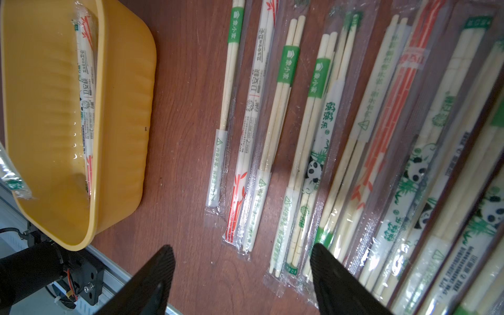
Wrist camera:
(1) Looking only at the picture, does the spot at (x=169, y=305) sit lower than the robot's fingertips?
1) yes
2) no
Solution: 1) yes
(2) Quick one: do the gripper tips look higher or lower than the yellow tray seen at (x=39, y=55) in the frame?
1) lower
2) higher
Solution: 1) lower
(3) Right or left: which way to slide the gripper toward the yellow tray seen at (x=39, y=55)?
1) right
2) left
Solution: 2) left
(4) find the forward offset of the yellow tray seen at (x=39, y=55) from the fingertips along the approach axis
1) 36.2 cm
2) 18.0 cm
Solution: 2) 18.0 cm
